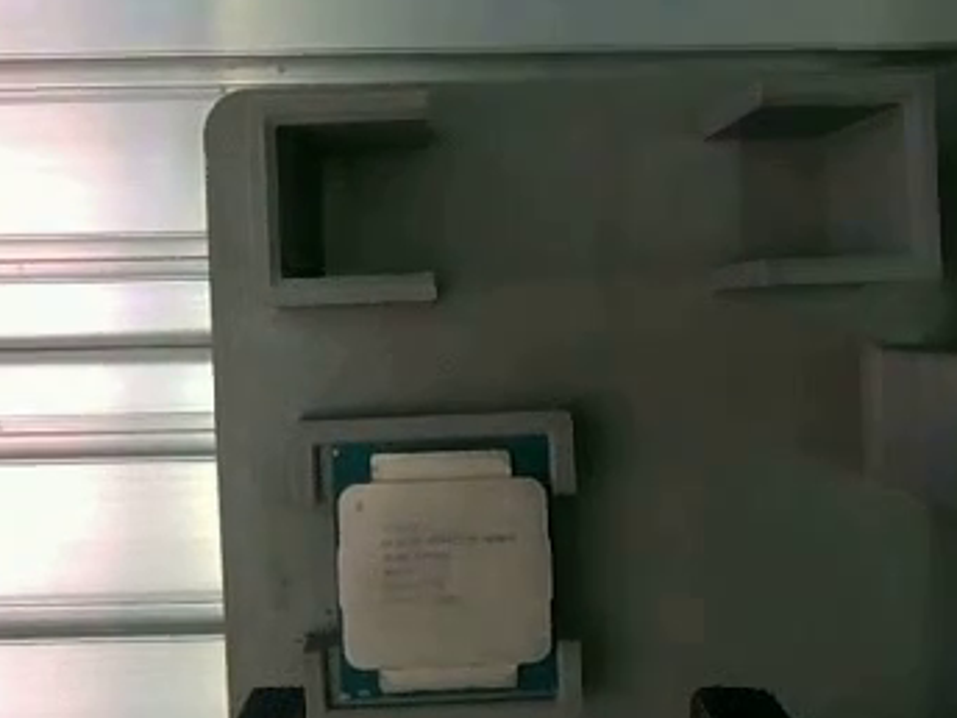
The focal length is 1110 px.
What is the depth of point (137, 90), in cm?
24.3
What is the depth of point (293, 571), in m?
0.236
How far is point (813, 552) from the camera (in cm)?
24.1
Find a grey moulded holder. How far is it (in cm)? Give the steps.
Location: (835, 148)
Opposite edges: (817, 76), (828, 284)
Apparent span = sqrt((828 - 817)^2 + (284 - 76)^2) = 208 px
Actual span ≈ 3.9 cm
Depth = focal length * actual span / apparent span = 1110 * 3.9 / 208 = 20.8 cm
